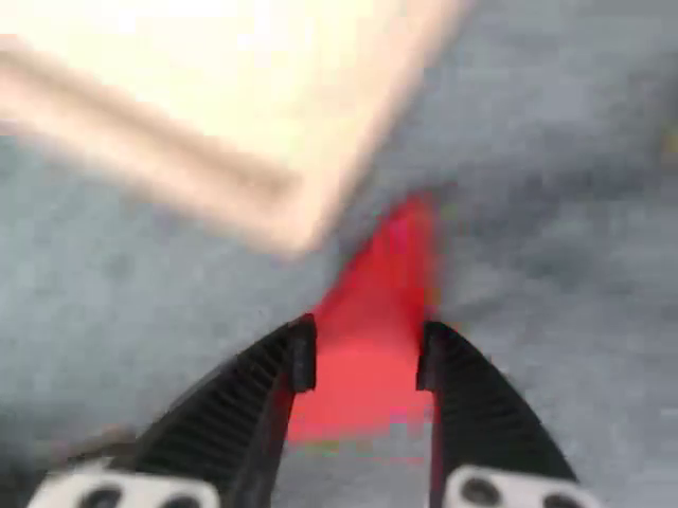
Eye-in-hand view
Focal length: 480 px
1. What depth would a depth sensor at the camera report for the spot at pixel (478, 68)?
Approximately 3.7 inches.
2. If you measured from the camera, would the spot at pixel (167, 391) or the spot at pixel (308, 289) be closer?
Should be the spot at pixel (308, 289).
3. Answer this for the image: the spot at pixel (484, 275) closer to the camera than the spot at pixel (606, 25)? Reply YES or NO.
NO
4. How far back from the lens is the spot at pixel (232, 251)?
Depth: 4.9 inches.
